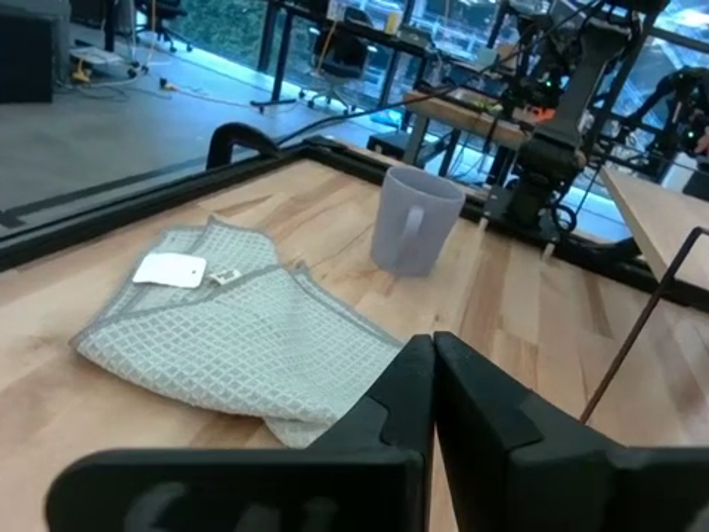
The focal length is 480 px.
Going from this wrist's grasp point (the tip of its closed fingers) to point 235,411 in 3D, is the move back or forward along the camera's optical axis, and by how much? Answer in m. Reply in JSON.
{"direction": "forward", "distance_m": 0.174}

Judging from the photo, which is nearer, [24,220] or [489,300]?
[489,300]

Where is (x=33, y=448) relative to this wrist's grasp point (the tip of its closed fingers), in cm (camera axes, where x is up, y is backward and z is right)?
(-7.2, -14.1, -17.9)

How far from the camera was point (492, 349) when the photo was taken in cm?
44.0

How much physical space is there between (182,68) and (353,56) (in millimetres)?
1831

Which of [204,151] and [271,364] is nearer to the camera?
[271,364]

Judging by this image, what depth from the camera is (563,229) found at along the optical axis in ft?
2.405

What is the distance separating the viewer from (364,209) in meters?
0.671

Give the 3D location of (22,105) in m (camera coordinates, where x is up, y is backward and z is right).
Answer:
(1.027, -3.195, -2.121)

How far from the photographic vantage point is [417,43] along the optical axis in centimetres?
405.8

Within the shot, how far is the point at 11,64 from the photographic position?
121.48 inches

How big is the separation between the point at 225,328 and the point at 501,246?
0.472 m

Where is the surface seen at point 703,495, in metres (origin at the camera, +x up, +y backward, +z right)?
(-0.017, -0.034, 0.026)

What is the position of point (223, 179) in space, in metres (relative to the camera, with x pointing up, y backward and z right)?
(0.106, -0.600, -0.160)

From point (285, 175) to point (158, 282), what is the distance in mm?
356

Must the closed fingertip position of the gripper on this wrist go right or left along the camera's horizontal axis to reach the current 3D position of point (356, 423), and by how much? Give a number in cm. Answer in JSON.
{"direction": "left", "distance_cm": 1.7}

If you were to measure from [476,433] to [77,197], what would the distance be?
265.9 centimetres

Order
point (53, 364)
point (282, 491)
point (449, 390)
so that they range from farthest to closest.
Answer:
point (53, 364) → point (449, 390) → point (282, 491)

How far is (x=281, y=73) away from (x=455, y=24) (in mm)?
1799

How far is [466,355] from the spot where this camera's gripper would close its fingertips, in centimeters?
1.9

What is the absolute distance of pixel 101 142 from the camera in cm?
301.4

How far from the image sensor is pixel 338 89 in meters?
4.688

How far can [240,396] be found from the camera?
11.09 inches

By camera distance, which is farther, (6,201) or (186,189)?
(6,201)

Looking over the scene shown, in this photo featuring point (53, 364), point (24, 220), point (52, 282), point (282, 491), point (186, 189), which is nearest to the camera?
point (282, 491)

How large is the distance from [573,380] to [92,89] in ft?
14.330

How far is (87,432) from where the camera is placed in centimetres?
26.5
